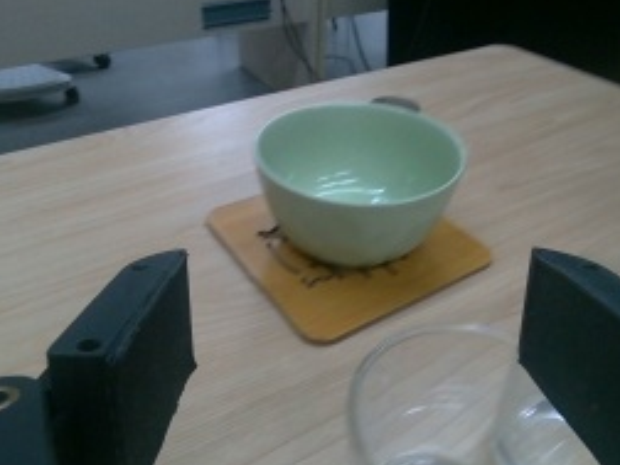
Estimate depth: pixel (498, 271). 32.9 centimetres
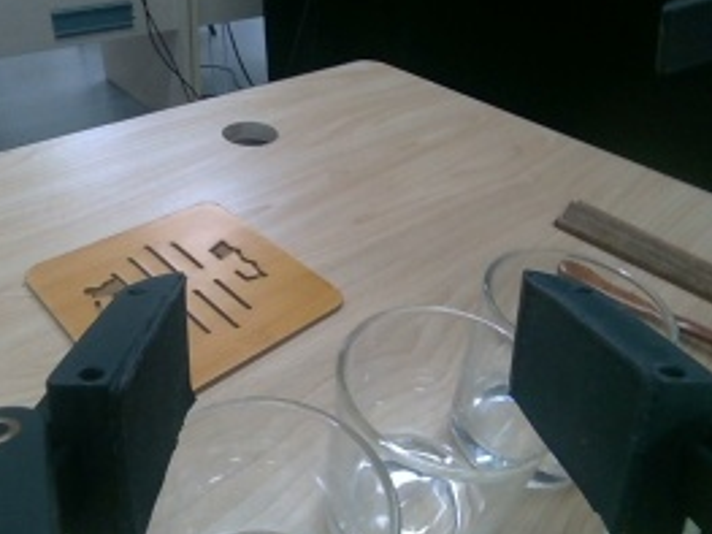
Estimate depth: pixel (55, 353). 28.6 centimetres
